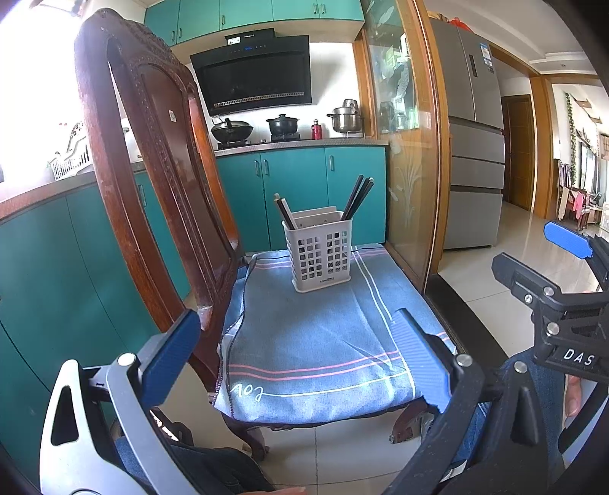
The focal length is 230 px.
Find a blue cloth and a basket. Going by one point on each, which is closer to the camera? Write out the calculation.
Blue cloth: pixel (318, 356), depth ≈ 34.5 cm
Basket: pixel (320, 245), depth ≈ 49.0 cm
Compare the depths: 34.5 < 49.0
Closer to the camera: blue cloth
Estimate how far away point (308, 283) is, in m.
0.52
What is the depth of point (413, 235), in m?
1.20
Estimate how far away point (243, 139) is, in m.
1.62
